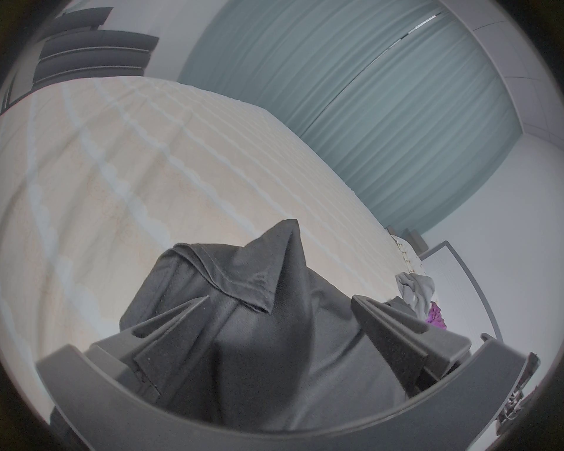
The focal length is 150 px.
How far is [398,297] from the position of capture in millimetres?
325

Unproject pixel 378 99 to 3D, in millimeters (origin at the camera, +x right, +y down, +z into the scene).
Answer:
(792, -1037, 900)

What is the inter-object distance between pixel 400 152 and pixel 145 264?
1654 millimetres

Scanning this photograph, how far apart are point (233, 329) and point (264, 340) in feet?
0.09

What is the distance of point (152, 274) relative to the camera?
80 mm

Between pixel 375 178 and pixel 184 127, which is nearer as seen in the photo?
pixel 184 127

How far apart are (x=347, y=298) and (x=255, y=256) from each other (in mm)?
172

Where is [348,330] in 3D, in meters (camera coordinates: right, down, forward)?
(0.088, 0.139, 0.167)

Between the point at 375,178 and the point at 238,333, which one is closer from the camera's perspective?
the point at 238,333

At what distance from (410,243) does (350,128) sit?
1.34m

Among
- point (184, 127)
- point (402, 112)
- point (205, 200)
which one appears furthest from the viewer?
point (402, 112)

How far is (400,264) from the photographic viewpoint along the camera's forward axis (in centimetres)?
75.9

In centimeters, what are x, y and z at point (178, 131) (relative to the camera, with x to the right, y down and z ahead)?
(-16.0, -14.7, 18.6)

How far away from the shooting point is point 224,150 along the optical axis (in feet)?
0.78

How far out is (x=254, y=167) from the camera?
0.27m

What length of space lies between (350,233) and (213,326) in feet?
1.29

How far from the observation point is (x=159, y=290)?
3.07 inches

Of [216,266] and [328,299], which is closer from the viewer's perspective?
[216,266]

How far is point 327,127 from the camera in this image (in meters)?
1.15

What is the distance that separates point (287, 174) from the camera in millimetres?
351

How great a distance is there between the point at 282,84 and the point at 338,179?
39.29 inches

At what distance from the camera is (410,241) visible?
1367 millimetres

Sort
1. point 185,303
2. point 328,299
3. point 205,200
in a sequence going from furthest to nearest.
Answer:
point 328,299 > point 205,200 > point 185,303
